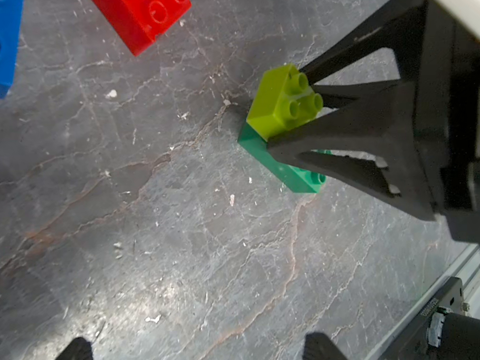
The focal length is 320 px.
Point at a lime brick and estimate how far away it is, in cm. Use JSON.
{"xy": [286, 103], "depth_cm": 16.3}
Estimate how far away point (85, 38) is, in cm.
14.2
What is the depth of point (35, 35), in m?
0.130
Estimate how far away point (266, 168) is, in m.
0.210
